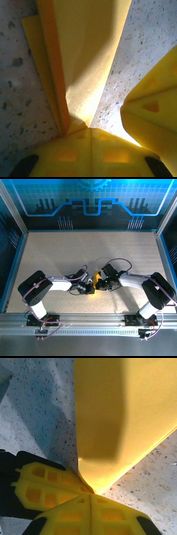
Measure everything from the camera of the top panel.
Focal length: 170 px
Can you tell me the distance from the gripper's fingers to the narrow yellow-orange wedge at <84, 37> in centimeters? Around 5.5 cm
